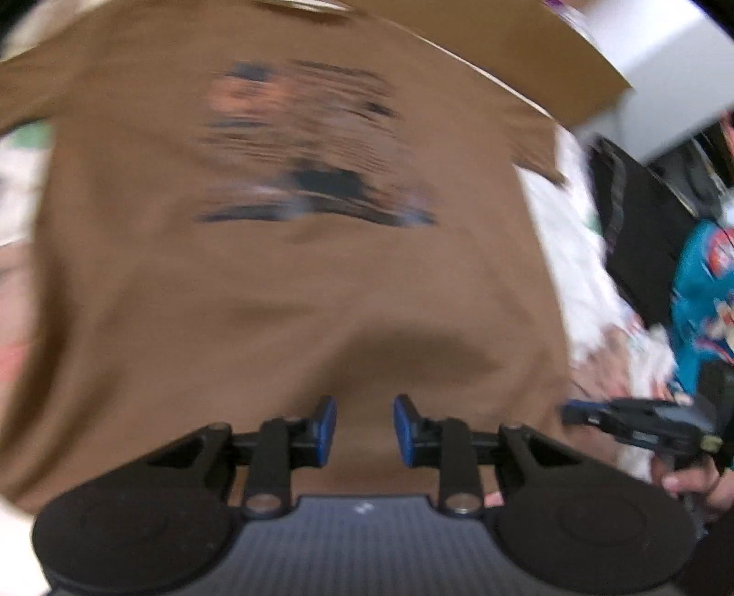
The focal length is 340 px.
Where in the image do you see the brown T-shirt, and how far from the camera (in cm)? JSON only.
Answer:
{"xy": [275, 298], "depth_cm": 22.0}

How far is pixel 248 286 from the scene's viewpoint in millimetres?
214

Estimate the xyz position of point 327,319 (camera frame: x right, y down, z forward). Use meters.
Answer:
(-0.026, 0.001, 0.230)

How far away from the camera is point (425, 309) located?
0.863ft

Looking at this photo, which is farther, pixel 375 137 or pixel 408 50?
pixel 408 50

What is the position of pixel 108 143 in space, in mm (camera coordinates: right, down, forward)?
(-213, -145, 192)

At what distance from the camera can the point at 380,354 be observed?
0.782 feet

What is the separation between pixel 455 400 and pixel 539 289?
16.5cm

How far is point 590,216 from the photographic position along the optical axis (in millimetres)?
451

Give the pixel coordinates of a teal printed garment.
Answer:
[707, 294]

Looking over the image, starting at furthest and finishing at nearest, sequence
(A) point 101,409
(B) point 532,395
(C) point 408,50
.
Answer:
(C) point 408,50
(B) point 532,395
(A) point 101,409

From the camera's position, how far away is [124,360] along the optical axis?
17.2 centimetres

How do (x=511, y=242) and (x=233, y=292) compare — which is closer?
(x=233, y=292)

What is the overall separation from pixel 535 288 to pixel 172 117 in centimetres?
39.5

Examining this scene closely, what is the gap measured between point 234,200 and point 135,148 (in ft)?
0.354

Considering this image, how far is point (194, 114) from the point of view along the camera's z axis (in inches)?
9.27

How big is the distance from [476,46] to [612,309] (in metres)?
0.528

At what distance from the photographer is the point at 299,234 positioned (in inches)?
9.29

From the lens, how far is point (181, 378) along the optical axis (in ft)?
0.606
